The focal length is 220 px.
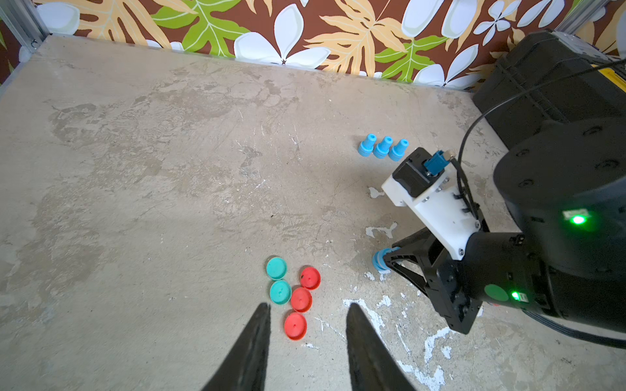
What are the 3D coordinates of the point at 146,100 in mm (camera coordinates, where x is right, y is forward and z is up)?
(-276, 371, 145)

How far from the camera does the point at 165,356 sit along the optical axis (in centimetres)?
21.9

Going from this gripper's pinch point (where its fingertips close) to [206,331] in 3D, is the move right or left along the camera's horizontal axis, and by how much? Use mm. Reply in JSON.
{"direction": "left", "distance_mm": 111}

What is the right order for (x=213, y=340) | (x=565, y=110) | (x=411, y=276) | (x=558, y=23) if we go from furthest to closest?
1. (x=558, y=23)
2. (x=565, y=110)
3. (x=411, y=276)
4. (x=213, y=340)

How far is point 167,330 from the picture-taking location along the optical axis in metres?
0.23

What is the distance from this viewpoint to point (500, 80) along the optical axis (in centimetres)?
55.7

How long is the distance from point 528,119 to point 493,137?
0.07 m

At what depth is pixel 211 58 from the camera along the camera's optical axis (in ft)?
1.53

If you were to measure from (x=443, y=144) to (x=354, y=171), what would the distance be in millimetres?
255

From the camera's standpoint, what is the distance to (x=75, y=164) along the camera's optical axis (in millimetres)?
291

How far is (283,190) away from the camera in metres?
0.34

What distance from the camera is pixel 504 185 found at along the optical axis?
0.13 meters

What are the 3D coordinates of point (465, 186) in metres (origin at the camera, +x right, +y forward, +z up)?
(0.141, 0.198, 0.005)

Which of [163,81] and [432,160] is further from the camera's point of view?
[163,81]

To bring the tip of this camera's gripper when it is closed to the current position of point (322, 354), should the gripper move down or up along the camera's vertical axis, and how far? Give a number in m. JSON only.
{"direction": "down", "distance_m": 0.122}

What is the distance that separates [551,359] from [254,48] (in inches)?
29.11

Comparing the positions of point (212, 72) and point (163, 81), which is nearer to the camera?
point (163, 81)

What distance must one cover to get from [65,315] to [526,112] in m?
0.85

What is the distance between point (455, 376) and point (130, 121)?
0.56 m

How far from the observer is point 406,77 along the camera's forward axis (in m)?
0.64

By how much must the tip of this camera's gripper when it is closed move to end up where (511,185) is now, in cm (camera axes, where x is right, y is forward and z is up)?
(11.6, 3.1, 5.4)

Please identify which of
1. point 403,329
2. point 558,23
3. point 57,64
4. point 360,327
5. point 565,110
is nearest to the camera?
point 360,327

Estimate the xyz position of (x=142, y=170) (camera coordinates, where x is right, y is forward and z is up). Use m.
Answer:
(-0.235, 0.308, 0.028)

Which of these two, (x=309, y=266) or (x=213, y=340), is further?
(x=309, y=266)

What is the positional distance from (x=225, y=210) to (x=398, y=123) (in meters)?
0.41

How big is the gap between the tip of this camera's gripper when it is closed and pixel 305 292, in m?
0.19

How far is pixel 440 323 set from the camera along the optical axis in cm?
29.7
